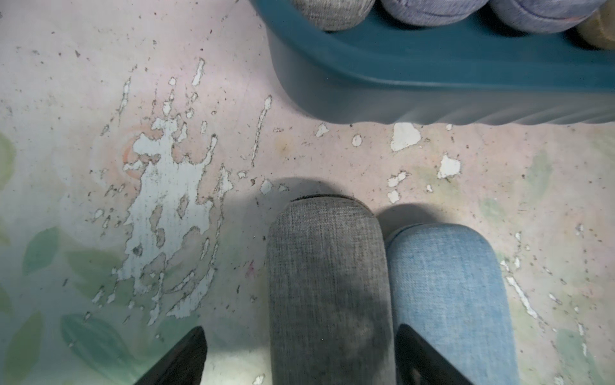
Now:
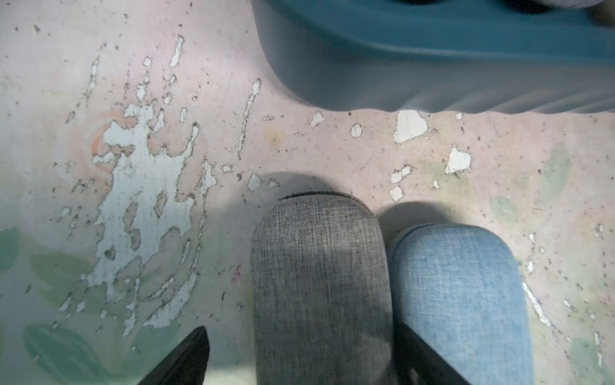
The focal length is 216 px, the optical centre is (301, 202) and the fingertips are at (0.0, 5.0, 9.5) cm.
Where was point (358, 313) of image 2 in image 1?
[360, 300]
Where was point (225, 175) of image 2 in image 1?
[240, 181]
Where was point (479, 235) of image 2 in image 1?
[460, 232]
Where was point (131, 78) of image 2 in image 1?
[158, 95]
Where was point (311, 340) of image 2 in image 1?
[319, 322]
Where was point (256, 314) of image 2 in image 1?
[271, 300]
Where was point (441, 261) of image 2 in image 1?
[426, 258]
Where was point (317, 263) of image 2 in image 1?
[325, 256]
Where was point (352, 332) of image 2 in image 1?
[355, 316]
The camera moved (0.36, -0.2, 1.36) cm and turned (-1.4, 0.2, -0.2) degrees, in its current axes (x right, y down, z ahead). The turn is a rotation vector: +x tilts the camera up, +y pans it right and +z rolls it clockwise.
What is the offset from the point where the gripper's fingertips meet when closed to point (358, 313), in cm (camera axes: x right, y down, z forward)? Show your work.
Match in image 1: (360, 300)
Lens distortion: small
Without the rotation = (360, 300) rotated by (1.4, -0.2, 0.2) degrees = (358, 294)
Disparity in y = 294 − 313 = -19 px
Pixels from centre = 294 − 202 = 92 px
Depth = (focal length × move down − pixels from centre × move ahead) ÷ disparity = (216 × (-0.2) − 92 × 1.36) ÷ (-19) = (-43.2 − 125.12) ÷ (-19) = -168.32 ÷ (-19) = 8.9 cm
Right of the camera ≈ 2.3 cm
Down from the camera ≈ 4.2 cm
From the fingertips = (right, down, depth) − fingertips = (2.3, 4.2, 8.9) − (0.0, 5.0, 9.5) = (2.3, -0.8, -0.6) cm
Would closing now pinch that exact spot? maybe
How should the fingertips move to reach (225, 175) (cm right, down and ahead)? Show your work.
Match in image 1: (240, 181)
Lens distortion: small
Without the rotation = (240, 181) rotated by (1.4, -0.2, 0.2) degrees = (239, 175)
Disparity in x = 239 − 225 = 14 px
Pixels from centre = 239 − 301 = -62 px
Depth = (focal length × move right − pixels from centre × move ahead) ÷ disparity = (216 × 0.36 − (-62) × 1.36) ÷ 14 = (77.76 − (-84.32)) ÷ 14 = 162.08 ÷ 14 = 11.6 cm
Right of the camera = (x − centre x) × depth ÷ focal length = (225 − 301) × 11.6 ÷ 216 = -4.1 cm
Down from the camera = (y − centre y) × depth ÷ focal length = (175 − 202) × 11.6 ÷ 216 = -1.4 cm
From the fingertips = (right, down, depth) − fingertips = (-4.1, -1.4, 11.6) − (0.0, 5.0, 9.5) = (-4.1, -6.4, 2.1) cm
Would closing now pinch that exact spot? no
